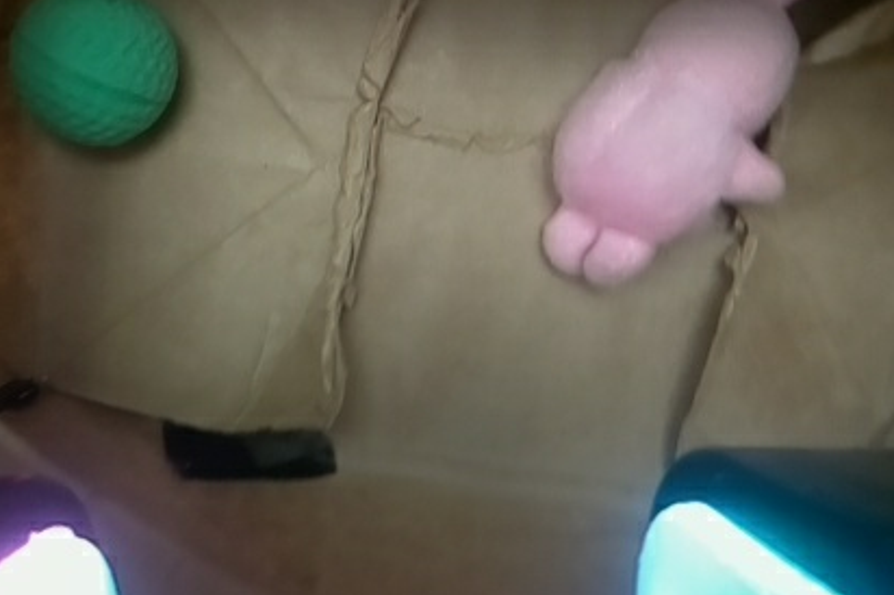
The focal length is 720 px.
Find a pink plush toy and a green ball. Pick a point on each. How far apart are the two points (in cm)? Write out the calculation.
Pink plush toy: at (654, 150), depth ≈ 16.4 cm
Green ball: at (96, 64), depth ≈ 17.2 cm
Difference across the image ≈ 13.4 cm
Depth difference = 17.2 - 16.4 = 0.8 cm
Distance = √(difference across the image² + depth difference²) = √(13.4² + 0.8²) = 13.4 cm
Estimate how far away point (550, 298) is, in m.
0.202
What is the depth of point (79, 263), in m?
0.207
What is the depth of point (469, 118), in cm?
20.1
